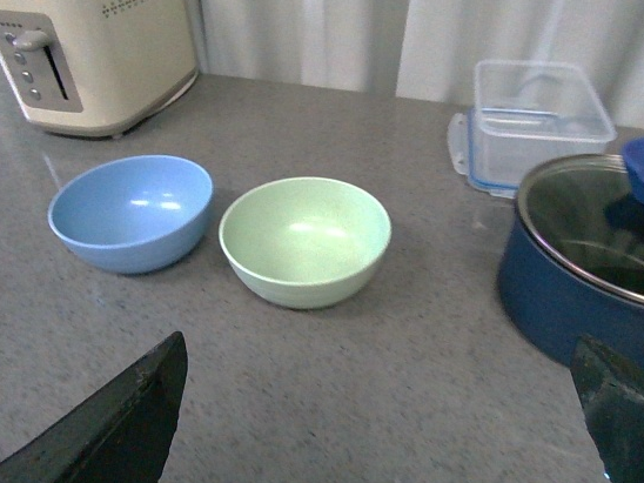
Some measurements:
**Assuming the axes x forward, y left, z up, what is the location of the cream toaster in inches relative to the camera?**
19.2, 10.1, 8.8

